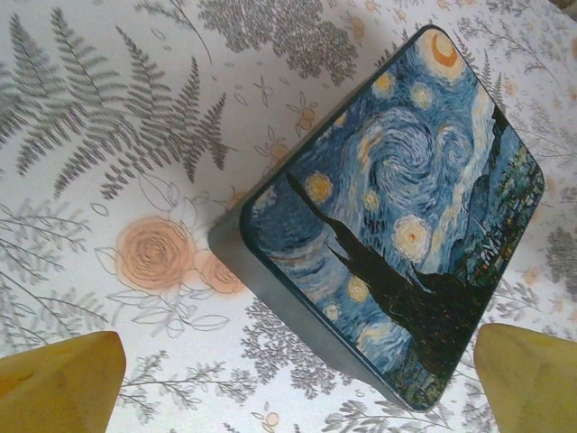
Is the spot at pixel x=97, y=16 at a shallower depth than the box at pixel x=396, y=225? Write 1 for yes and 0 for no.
0

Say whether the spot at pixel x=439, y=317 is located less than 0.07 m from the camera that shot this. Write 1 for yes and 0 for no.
0

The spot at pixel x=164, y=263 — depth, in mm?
191

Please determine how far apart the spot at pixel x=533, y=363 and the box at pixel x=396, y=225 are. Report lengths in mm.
98

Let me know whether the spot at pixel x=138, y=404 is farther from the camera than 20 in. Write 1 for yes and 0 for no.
0

